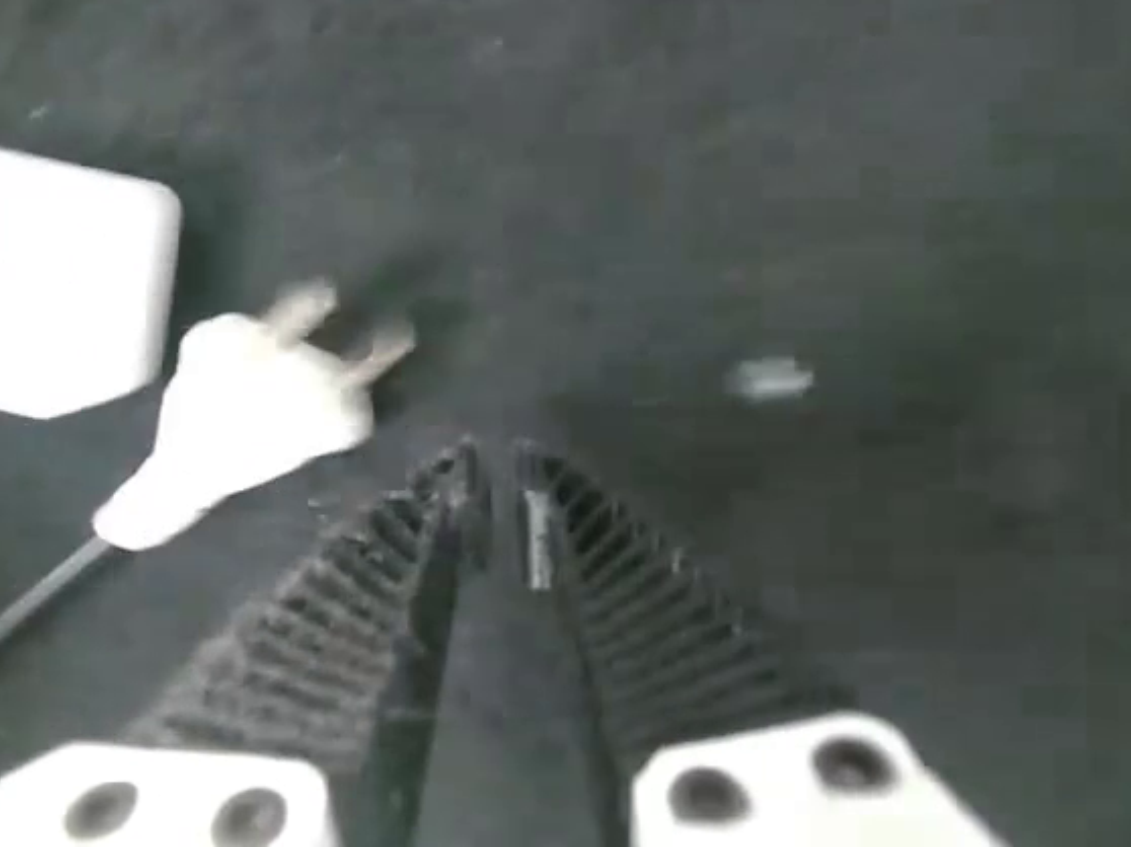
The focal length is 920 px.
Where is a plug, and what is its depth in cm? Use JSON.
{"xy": [254, 404], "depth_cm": 12.8}
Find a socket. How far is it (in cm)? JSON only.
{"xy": [39, 280], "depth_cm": 11.9}
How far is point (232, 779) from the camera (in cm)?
7.5
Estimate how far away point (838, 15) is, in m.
0.123
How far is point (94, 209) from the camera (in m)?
0.119
